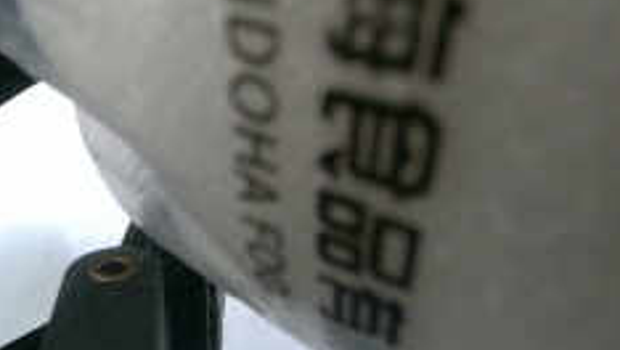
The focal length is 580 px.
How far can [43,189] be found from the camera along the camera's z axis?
291 millimetres

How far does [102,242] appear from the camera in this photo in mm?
258

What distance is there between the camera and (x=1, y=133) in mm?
330

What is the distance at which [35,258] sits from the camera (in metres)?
0.26

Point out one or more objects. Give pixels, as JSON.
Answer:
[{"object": "printed pouch", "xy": [496, 96]}]
